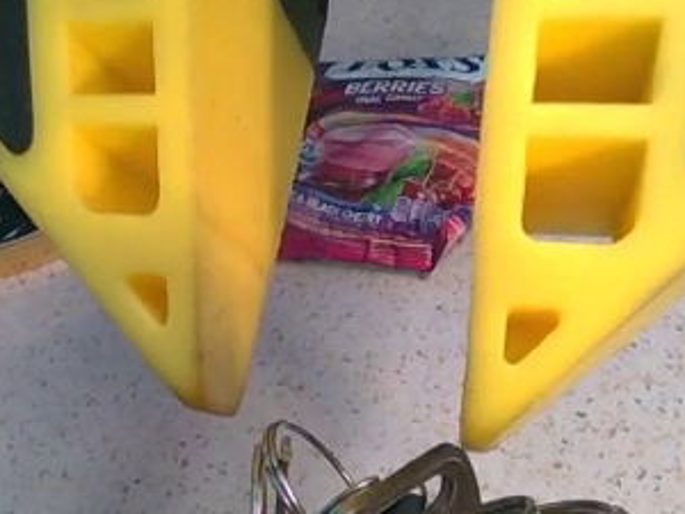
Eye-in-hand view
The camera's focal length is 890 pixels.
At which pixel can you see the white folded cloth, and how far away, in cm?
This photo doesn't show any white folded cloth.
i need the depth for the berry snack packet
~42.1cm
